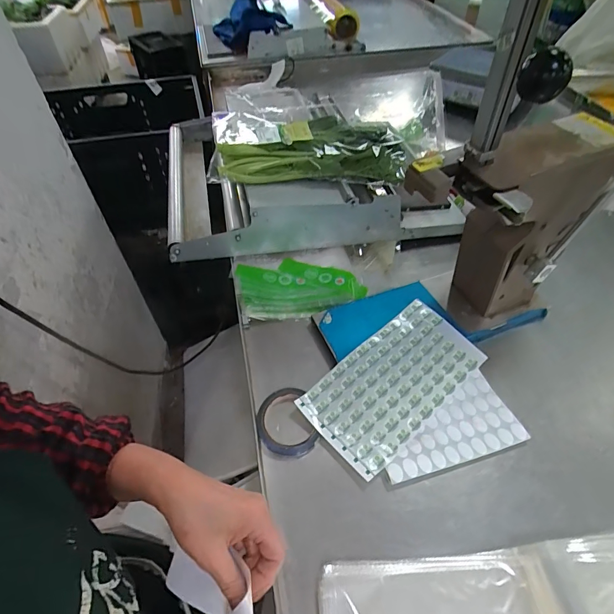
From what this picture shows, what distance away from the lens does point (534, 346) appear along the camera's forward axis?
64.0cm

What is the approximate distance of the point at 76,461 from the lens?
323 mm

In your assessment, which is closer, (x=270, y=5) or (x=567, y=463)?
(x=567, y=463)

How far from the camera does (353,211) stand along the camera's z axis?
676mm

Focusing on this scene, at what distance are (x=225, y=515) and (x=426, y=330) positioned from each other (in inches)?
16.02

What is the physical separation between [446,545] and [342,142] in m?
0.613

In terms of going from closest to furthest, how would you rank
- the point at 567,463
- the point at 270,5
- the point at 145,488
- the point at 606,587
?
the point at 145,488 < the point at 606,587 < the point at 567,463 < the point at 270,5

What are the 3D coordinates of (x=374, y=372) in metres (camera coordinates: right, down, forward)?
(0.099, 0.096, 0.571)

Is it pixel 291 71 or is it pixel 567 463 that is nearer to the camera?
pixel 567 463

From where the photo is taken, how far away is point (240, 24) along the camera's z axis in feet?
3.303

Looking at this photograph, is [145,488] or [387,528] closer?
[145,488]

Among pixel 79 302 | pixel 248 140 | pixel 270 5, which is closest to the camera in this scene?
pixel 248 140

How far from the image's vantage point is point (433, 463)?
50.1cm

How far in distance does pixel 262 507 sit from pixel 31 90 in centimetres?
80.9

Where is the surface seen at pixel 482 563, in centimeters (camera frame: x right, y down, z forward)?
(18.8, 27.6, 42.1)

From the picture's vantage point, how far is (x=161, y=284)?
1.122 m

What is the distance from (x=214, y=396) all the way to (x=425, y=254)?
828 mm

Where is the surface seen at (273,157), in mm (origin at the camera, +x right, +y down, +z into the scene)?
(-56, -248, 650)

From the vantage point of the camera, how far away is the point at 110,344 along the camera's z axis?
3.010 ft

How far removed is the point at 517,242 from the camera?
52.9 centimetres

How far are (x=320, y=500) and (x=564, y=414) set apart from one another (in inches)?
14.59

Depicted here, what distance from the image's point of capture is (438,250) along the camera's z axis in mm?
763

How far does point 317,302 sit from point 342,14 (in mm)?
1173
